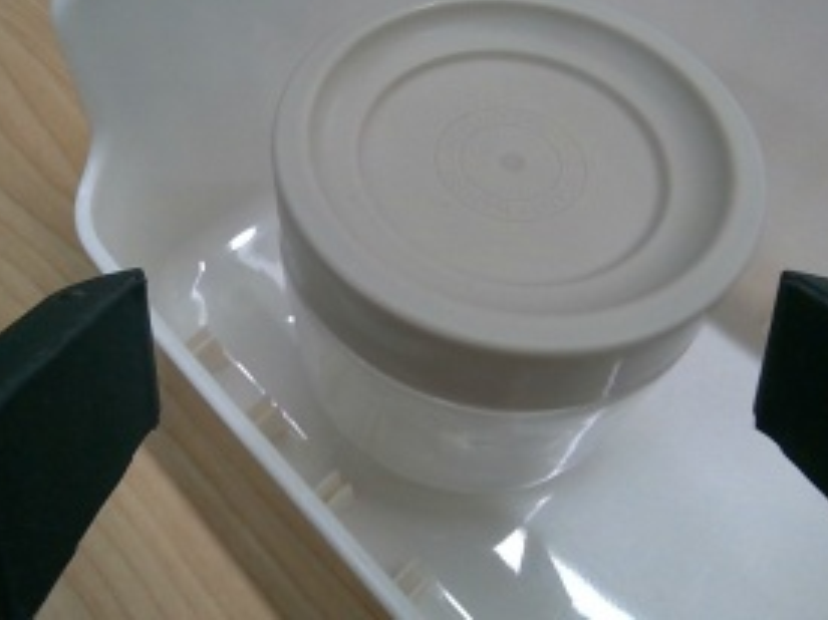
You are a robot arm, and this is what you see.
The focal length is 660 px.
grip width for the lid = 7.4 cm
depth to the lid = 11.0 cm
